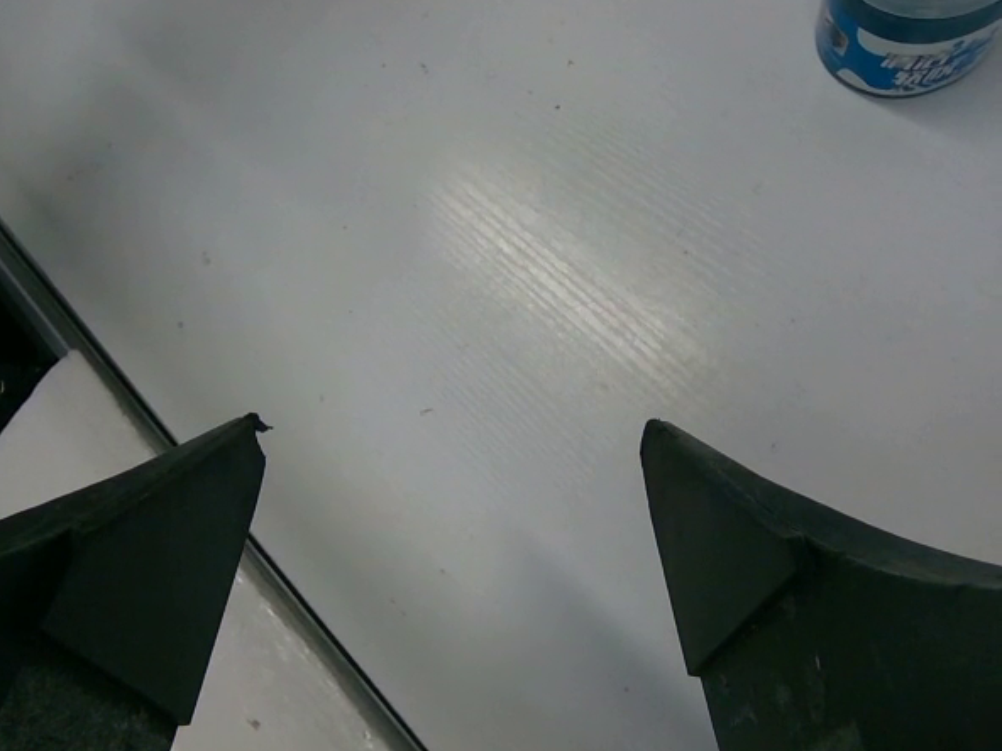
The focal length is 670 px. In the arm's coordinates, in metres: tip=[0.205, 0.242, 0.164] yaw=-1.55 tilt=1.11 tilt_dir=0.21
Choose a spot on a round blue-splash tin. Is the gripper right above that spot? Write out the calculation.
Round blue-splash tin: at (913, 46)
Spot straight below the gripper: (586, 460)
Error right in the picture ≈ 0.129 m
Error up in the picture ≈ 0.139 m
Picture right, in the arm's axes = (cos(yaw), sin(yaw)) = (cos(-1.55), sin(-1.55)) = (0.021, -1.000)
Picture up, in the arm's axes = (-sin(yaw), cos(yaw)) = (1.000, 0.021)
Move = error right × picture right + error up × picture up = 0.129 × (0.021, -1.000) + 0.139 × (1.000, 0.021) = (0.142, -0.126) m
Goal = tip + move = (0.205, 0.242) + (0.142, -0.126) = (0.347, 0.116) m
Distance to move = √(0.142² + (-0.126)²) = 0.190 m
Lined up (within 0.02 m)? 0.190 ≥ 0.02, so no
